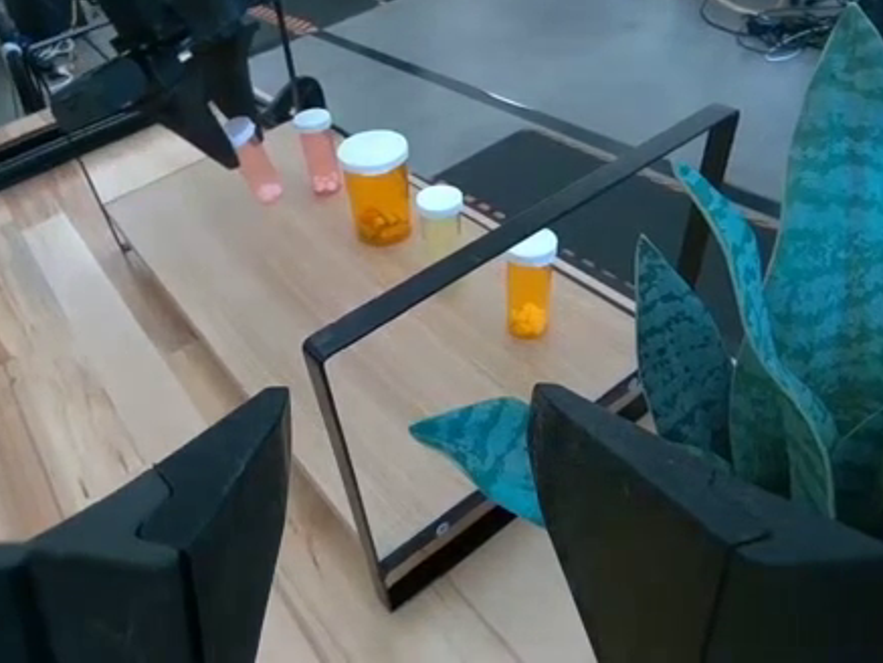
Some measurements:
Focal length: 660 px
<question>From this vantage point, how far off is the large orange bottle at pixel [376, 182]?</question>
<answer>41.3 centimetres or so.</answer>
<question>Determine the physical width of the large orange bottle at pixel [376, 182].</question>
<answer>My estimate is 4.1 centimetres.</answer>
<question>Please tell me how long the large orange bottle at pixel [376, 182] is.</question>
<answer>It's about 7.7 centimetres long.</answer>
